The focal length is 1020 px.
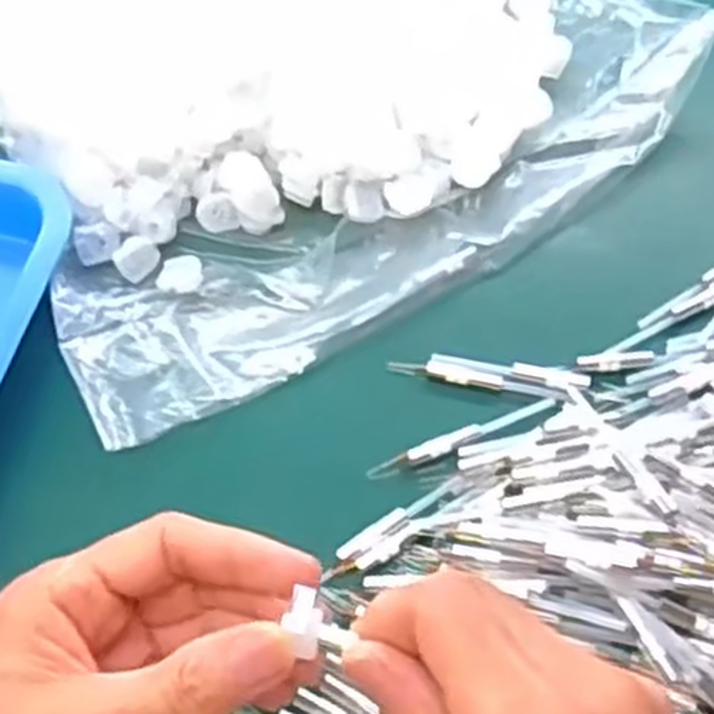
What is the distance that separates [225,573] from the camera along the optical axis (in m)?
0.288

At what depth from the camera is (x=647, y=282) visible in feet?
1.380

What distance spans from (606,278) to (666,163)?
0.078 metres

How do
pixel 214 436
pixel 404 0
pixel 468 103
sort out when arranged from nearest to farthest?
1. pixel 214 436
2. pixel 468 103
3. pixel 404 0

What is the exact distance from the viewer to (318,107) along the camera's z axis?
1.442ft

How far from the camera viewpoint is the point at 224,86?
0.446 metres

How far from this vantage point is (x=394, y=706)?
0.262m

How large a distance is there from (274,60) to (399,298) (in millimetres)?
128

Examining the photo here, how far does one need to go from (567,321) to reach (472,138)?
89mm

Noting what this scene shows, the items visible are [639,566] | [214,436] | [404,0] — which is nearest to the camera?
[639,566]

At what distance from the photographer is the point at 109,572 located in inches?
11.20

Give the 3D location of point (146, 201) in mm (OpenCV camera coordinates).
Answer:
(-88, -65, 418)

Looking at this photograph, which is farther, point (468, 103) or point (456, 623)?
point (468, 103)

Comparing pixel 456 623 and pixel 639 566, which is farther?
pixel 639 566

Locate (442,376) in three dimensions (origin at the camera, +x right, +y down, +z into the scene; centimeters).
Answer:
(3.3, 0.7, 39.5)

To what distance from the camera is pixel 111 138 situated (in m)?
0.425

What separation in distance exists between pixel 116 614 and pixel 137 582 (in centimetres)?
1.1

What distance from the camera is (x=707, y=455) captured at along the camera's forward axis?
14.57 inches

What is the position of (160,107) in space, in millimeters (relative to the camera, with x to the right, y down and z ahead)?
(-86, -109, 440)

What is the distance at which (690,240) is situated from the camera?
1.420 feet

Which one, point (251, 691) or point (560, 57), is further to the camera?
point (560, 57)

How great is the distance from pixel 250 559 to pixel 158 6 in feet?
0.978

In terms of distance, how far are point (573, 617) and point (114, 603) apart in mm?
149
